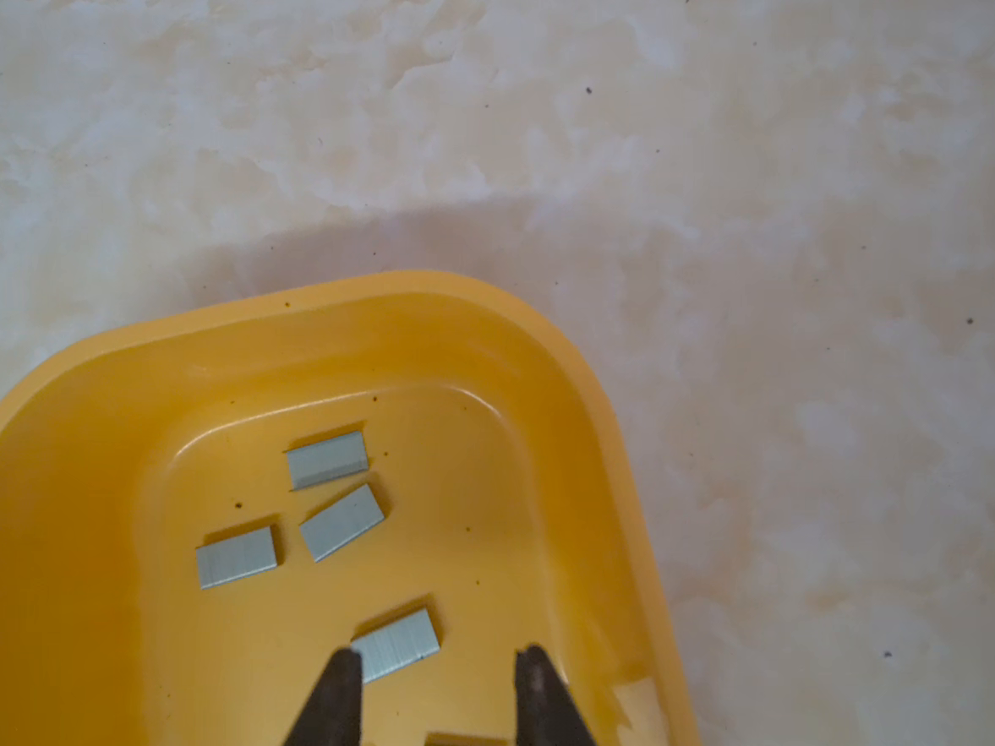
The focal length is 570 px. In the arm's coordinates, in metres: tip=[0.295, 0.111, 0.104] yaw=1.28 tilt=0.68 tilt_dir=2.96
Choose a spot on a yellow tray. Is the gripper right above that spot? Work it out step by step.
Yellow tray: pixel (49, 550)
Where the gripper would land: (455, 584)
Offset right in the picture ~ -0.112 m
Offset up in the picture ~ 0.014 m
Picture right, in the arm's axes = (cos(yaw), sin(yaw)) = (cos(1.28), sin(1.28)) = (0.287, 0.958)
Picture up, in the arm's axes = (-sin(yaw), cos(yaw)) = (-0.958, 0.287)
Move = offset right * picture right + offset up * picture up = -0.112 * (0.287, 0.958) + 0.014 * (-0.958, 0.287) = (-0.046, -0.103) m
Target = tip + move = (0.295, 0.111) + (-0.046, -0.103) = (0.249, 0.008) m
Length of the move = sqrt((-0.046)**2 + (-0.103)**2) = 0.113 m
Lined up (within 0.02 m)? 0.113 >= 0.02, so no
